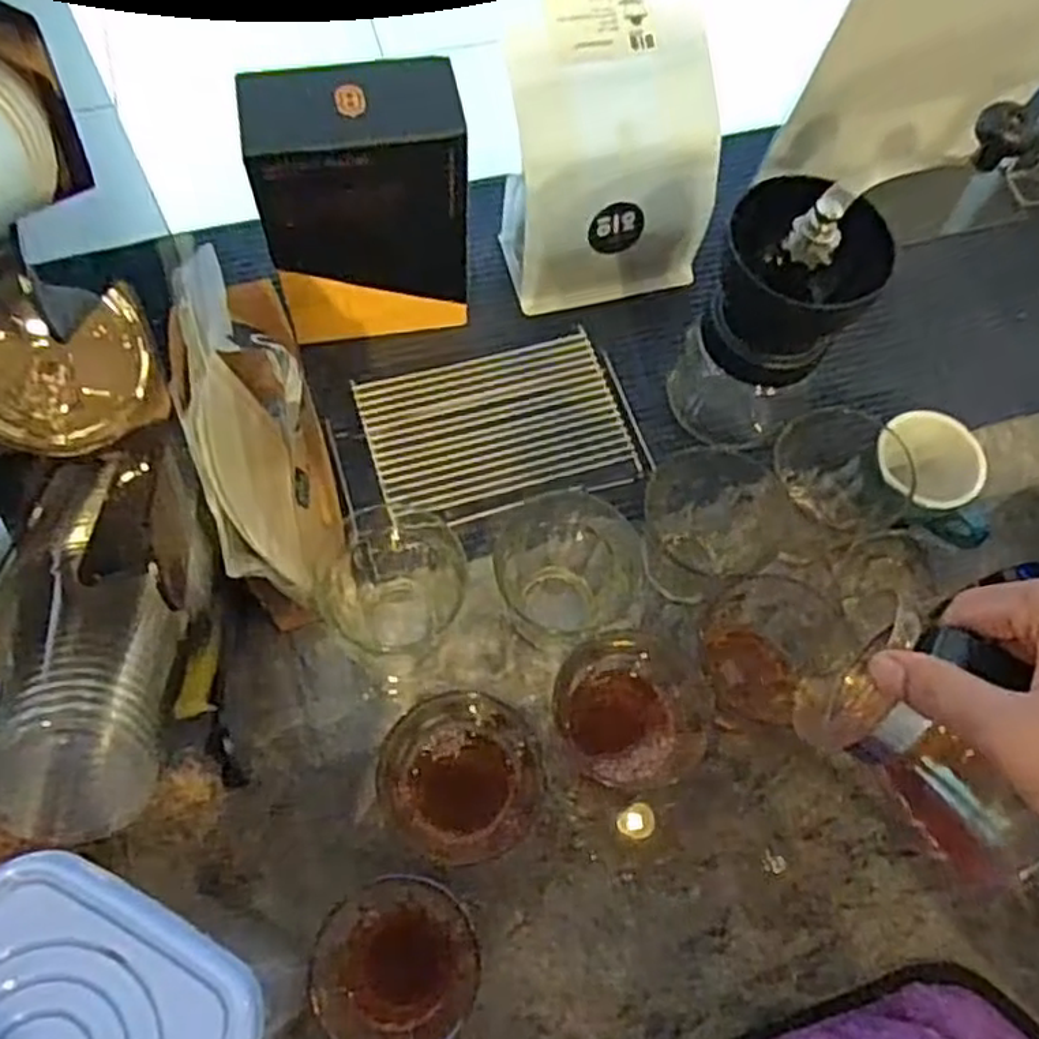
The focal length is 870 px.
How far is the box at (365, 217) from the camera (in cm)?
51.1
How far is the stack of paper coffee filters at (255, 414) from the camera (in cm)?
48.7
